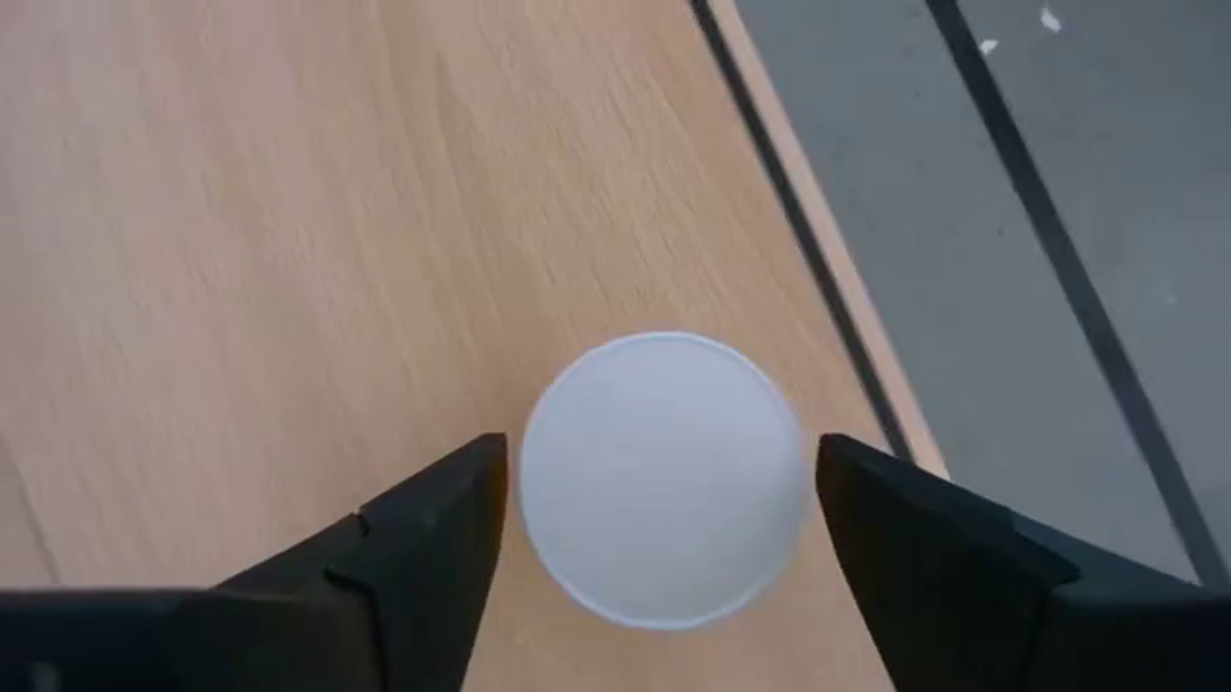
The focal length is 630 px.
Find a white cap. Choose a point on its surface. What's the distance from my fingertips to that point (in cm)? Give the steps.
Where the fingertips would meet: at (672, 458), depth ≈ 10.9 cm
White cap: at (664, 469), depth ≈ 9.4 cm
Ahead = object depth − fingertip depth = 9.4 − 10.9 = -1.5 cm
Right of the fingertips ≈ -0.3 cm
Down from the fingertips ≈ -0.1 cm
Straight-line distance = √(ahead² + right² + down²) = √((-1.5)² + (-0.3)² + (-0.1)²) = 1.5 cm
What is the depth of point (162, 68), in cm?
15.3
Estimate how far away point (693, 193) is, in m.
0.172
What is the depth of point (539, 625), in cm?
15.2
